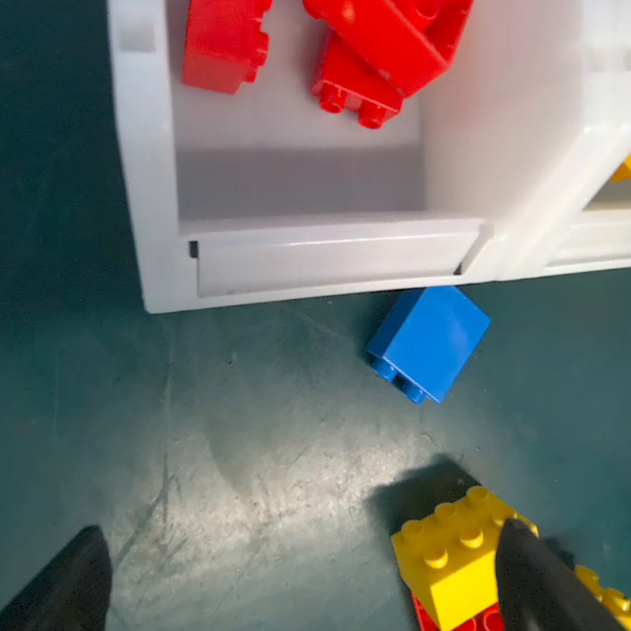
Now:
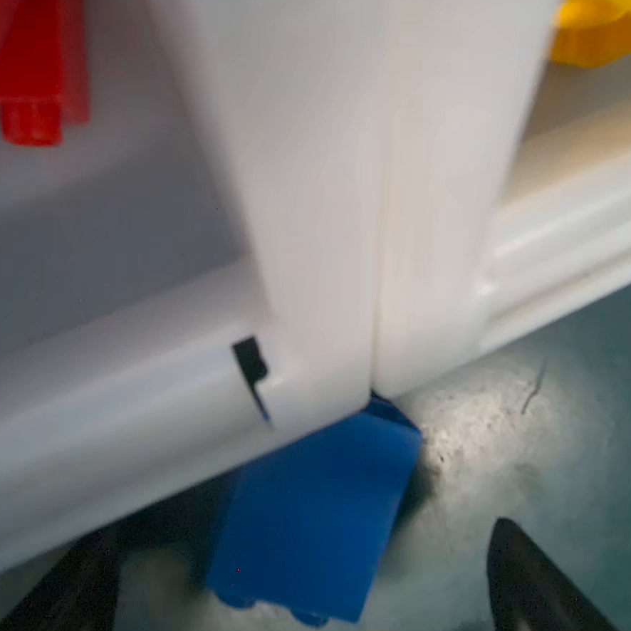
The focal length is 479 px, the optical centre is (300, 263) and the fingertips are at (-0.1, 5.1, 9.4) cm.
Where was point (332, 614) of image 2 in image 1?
[427, 390]
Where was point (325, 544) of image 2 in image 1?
[439, 351]
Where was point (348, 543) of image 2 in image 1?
[449, 355]
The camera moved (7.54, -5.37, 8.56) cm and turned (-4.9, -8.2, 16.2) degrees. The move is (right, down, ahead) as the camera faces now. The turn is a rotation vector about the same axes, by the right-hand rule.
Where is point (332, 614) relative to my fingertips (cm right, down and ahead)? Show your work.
Match in image 1: (427, 390)
Lens distortion: small
With the camera's turn undone = (427, 390) rotated by (4.9, 8.2, -16.2) degrees = (527, 302)
Disparity in y = 302 − 614 = -312 px
Pixels from centre = 302 − 263 = 39 px
Depth = (focal length × move down − pixels from centre × move ahead) ÷ disparity = (479 × (-5.37) − 39 × 8.56) ÷ (-312) = (-2572.23 − 333.84) ÷ (-312) = -2906.07 ÷ (-312) = 9.3 cm
Right of the camera ≈ 0.6 cm
Down from the camera ≈ 6.3 cm
Offset = (right, down, depth) − fingertips = (0.6, 6.3, 9.3) − (-0.1, 5.1, 9.4) = (0.7, 1.2, -0.1) cm
Between the fingers? maybe
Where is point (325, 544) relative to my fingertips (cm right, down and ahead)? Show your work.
Match in image 1: (439, 351)
Lens distortion: small
With the camera's turn undone = (439, 351) rotated by (4.9, 8.2, -16.2) degrees = (529, 259)
Disparity in y = 259 − 544 = -285 px
Pixels from centre = 259 − 263 = -4 px
Depth = (focal length × move down − pixels from centre × move ahead) ÷ disparity = (479 × (-5.37) − (-4) × 8.56) ÷ (-285) = (-2572.23 − (-34.24)) ÷ (-285) = -2537.99 ÷ (-285) = 8.9 cm
Right of the camera ≈ 0.5 cm
Down from the camera ≈ 4.9 cm
Offset = (right, down, depth) − fingertips = (0.5, 4.9, 8.9) − (-0.1, 5.1, 9.4) = (0.6, -0.2, -0.5) cm
Between the fingers? yes
